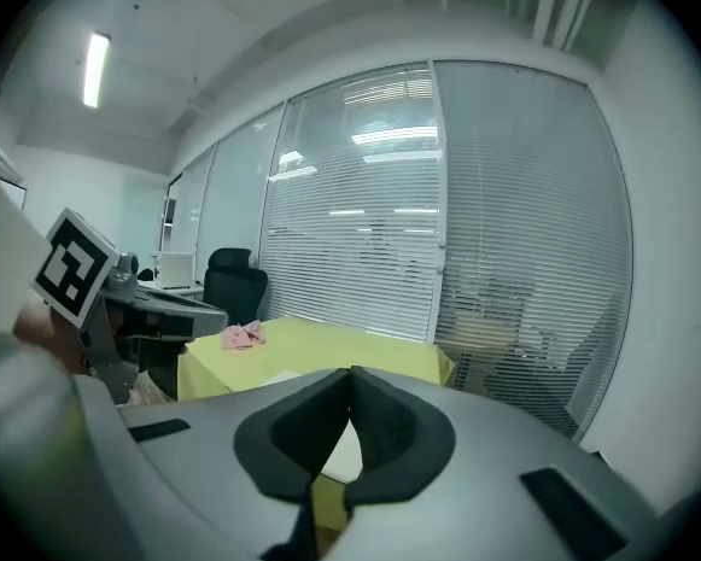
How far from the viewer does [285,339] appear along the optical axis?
2.174 ft

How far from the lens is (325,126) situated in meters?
0.92

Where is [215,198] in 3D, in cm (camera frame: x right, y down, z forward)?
(-125.6, -75.3, 138.2)

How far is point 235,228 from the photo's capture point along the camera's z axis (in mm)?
1218

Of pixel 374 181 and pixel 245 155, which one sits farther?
pixel 245 155

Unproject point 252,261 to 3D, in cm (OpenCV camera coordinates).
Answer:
(-63.7, -12.4, 110.5)

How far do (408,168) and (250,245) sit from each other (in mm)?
1073

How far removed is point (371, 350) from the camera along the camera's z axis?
2.085 feet

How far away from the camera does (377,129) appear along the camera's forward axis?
79.7cm

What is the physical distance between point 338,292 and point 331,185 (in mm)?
572

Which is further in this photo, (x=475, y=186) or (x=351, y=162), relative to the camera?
(x=351, y=162)

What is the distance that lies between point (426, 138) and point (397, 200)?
365 mm

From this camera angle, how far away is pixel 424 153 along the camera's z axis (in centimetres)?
71.3

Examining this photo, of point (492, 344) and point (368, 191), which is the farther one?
point (368, 191)

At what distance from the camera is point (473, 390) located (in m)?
0.66

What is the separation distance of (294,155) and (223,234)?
846 mm

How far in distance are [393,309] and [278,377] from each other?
543 millimetres

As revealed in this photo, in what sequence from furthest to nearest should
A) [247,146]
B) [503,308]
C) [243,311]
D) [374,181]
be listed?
1. [247,146]
2. [243,311]
3. [374,181]
4. [503,308]

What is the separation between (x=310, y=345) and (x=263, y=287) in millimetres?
592

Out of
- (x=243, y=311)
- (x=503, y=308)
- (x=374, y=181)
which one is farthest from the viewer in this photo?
(x=243, y=311)

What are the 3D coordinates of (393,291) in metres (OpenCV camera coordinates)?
(0.192, 0.048, 0.790)

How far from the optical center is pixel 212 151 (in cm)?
149.6

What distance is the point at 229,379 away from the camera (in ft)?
1.21
